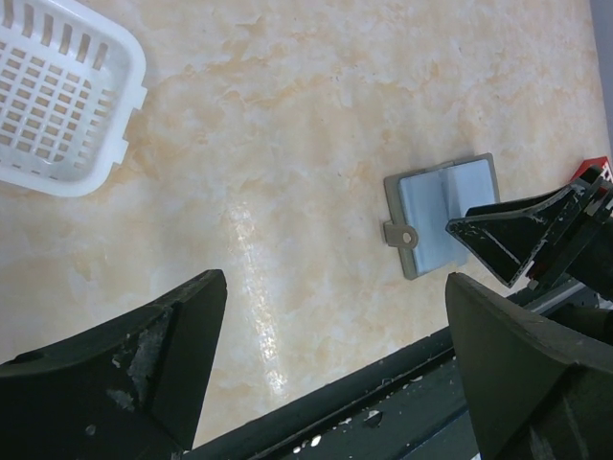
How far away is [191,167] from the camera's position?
0.305m

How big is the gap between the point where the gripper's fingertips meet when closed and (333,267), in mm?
217

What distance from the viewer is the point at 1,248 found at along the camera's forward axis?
0.247 m

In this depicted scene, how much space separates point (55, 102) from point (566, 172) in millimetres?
632

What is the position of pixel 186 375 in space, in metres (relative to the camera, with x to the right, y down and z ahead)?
(-0.032, 0.039, 0.114)

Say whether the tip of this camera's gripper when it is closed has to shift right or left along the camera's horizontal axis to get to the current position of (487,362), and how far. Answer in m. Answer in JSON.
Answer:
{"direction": "right", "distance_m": 0.037}

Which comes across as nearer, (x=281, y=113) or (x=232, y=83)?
(x=232, y=83)

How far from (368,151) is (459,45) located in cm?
20.1

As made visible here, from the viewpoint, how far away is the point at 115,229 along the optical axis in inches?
10.93

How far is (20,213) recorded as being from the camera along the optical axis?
25.2 centimetres

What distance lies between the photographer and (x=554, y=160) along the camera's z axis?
570mm

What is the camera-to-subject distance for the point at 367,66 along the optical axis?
39.6 centimetres

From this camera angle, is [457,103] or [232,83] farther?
[457,103]

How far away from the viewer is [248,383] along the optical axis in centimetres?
31.9

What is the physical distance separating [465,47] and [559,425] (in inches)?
19.63

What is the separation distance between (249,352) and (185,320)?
221 mm

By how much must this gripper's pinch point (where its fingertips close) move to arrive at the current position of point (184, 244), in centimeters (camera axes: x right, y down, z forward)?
(-9.6, -0.9, 15.1)

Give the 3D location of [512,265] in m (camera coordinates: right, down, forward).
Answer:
(0.173, 0.030, 0.335)

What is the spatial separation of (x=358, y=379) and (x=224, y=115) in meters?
0.257

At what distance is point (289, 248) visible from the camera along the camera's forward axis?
1.126ft

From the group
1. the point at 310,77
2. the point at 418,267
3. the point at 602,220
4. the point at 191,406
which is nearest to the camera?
the point at 191,406

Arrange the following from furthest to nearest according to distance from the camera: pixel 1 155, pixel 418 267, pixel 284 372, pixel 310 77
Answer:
pixel 418 267 → pixel 310 77 → pixel 284 372 → pixel 1 155

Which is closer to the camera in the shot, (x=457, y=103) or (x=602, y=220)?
(x=602, y=220)

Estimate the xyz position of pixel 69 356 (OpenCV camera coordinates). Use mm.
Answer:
(-42, 23, 76)

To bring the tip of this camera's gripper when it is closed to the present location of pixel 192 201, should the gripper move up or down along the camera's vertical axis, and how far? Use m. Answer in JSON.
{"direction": "up", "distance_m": 0.040}

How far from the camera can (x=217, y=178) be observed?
315 millimetres

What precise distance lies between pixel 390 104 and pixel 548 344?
363mm
